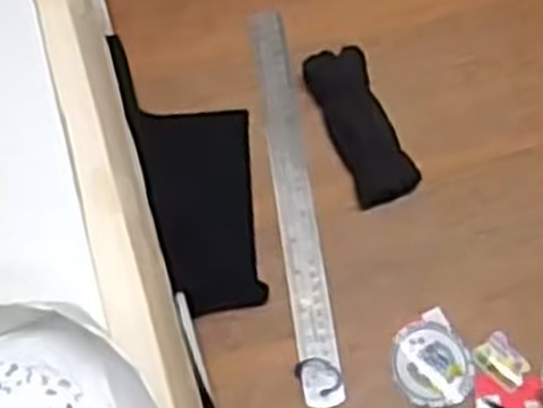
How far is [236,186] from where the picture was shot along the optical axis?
2.515 feet

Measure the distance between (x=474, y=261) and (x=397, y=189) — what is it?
8.1 centimetres

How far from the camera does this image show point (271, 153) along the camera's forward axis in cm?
77.7

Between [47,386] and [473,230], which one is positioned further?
[473,230]

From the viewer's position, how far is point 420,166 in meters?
0.755

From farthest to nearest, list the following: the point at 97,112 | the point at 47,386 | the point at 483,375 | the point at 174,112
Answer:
the point at 174,112
the point at 483,375
the point at 97,112
the point at 47,386

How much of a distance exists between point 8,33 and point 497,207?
1.212ft

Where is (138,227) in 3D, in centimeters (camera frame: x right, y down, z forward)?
(-7.8, 1.4, 58.8)

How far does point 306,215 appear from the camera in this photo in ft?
2.478

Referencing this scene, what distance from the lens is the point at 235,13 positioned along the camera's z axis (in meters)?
0.820

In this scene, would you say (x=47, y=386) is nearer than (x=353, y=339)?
Yes

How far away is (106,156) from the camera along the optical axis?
1.962ft

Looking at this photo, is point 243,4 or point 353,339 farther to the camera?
point 243,4

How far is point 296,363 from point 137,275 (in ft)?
0.616

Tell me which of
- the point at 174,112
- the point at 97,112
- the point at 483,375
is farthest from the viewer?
the point at 174,112

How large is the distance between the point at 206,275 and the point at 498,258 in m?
0.220

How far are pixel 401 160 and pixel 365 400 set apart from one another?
18.6 cm

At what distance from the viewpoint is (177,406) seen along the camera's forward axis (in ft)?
1.781

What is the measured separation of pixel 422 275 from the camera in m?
0.735

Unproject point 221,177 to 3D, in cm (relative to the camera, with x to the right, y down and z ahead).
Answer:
(-3.9, -2.0, 77.0)

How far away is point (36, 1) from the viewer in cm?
63.2

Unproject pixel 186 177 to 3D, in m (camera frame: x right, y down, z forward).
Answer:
(-0.065, -0.020, 0.766)

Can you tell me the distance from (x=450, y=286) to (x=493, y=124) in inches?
5.39
